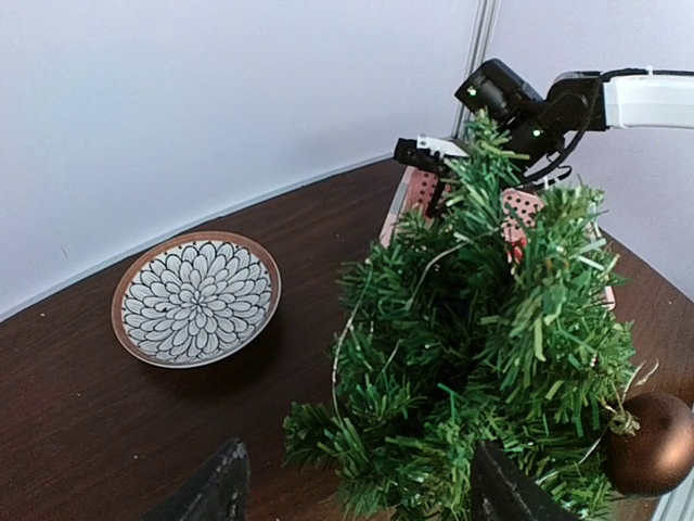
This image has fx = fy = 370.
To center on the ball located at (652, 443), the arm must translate right.
